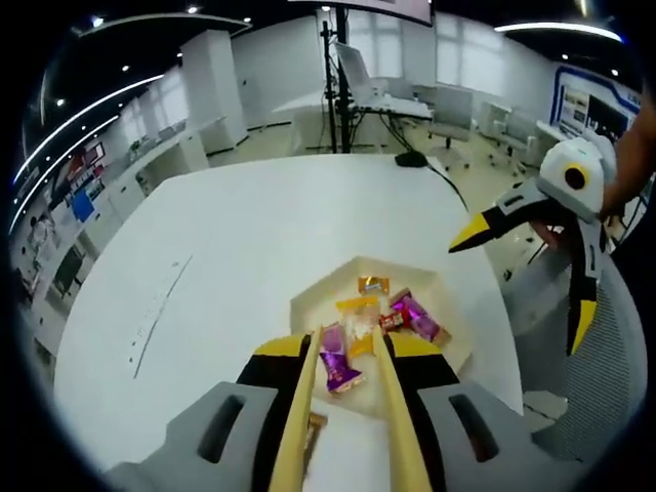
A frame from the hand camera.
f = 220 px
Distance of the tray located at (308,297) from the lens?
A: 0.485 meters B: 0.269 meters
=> B
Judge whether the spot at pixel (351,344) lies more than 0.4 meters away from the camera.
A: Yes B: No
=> B
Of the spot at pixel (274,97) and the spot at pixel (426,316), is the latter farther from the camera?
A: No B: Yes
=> A
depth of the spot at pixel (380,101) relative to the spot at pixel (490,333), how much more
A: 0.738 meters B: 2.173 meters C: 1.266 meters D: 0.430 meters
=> D
